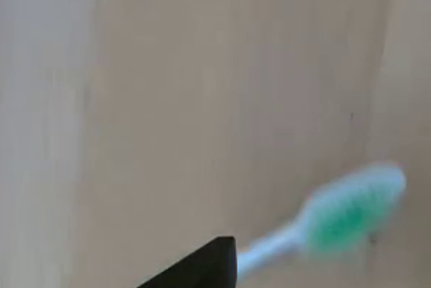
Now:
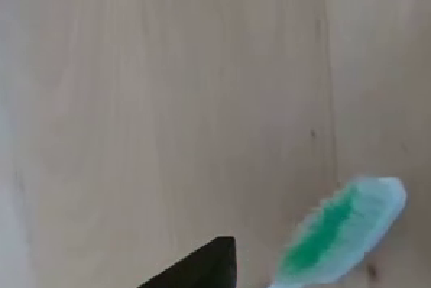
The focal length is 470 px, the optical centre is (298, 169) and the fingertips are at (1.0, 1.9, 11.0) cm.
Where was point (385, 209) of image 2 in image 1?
[389, 192]
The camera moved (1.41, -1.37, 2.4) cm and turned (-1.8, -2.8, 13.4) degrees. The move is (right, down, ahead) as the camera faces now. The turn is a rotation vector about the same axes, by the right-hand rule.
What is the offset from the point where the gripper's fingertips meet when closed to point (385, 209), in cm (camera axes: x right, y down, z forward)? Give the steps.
Match in image 1: (389, 192)
Lens distortion: small
Corrected for the turn = (389, 192) rotated by (1.8, 2.8, -13.4) degrees = (414, 153)
Disparity in y = 153 - 209 = -56 px
Pixels from centre = 153 - 169 = -16 px
Depth = (focal length * move down - pixels from centre * move ahead) / disparity = (470 * (-1.37) - (-16) * 2.4) / (-56) = (-643.9 - (-38.4)) / (-56) = -605.5 / (-56) = 10.8 cm
Right of the camera = (x - centre x) * depth / focal length = (385 - 298) * 10.8 / 470 = 2.0 cm
Down from the camera = (y - centre y) * depth / focal length = (209 - 169) * 10.8 / 470 = 0.9 cm
Offset = (right, down, depth) - fingertips = (2.0, 0.9, 10.8) - (1.0, 1.9, 11.0) = (1.0, -1.0, -0.2) cm
Between the fingers? yes
